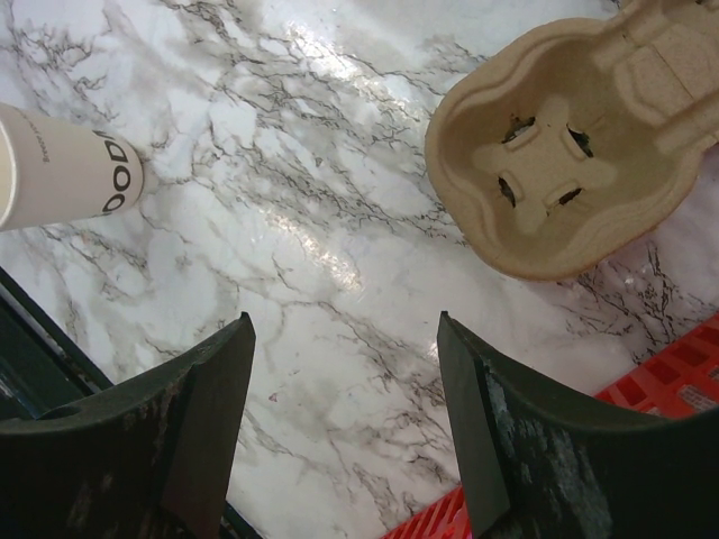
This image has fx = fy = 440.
Question: From this vantage point, how far off is pixel (76, 357) in mm? No need to be exact. Say it as you would aloud.
Answer: four hundred eight millimetres

Question: Looking at this photo, what's the depth of pixel (17, 164) in mm? No need to be exact. Say it as you would aloud.
Answer: two hundred fifty-three millimetres

Question: how far away is pixel (143, 290) from the camera in this shot
(in mm) No need to be exact. Say it as you would aloud.
Answer: three hundred seventy-two millimetres

Question: Can you tell if pixel (351, 153) is more than 210 millimetres away from the camera? Reply YES or NO.
Answer: YES

Question: What's the camera's distance to pixel (492, 284) in mm? No need to be exact. Say it as you would aloud.
Answer: two hundred eighty-four millimetres

Question: So how far away from us is pixel (328, 66) in this picture in mm? No need to be exact. Say it as you would aloud.
Answer: two hundred ninety-eight millimetres

Question: Camera-to-pixel (334, 89) range in mm? No need to be exact. Say it as you would aloud.
Answer: two hundred ninety-nine millimetres

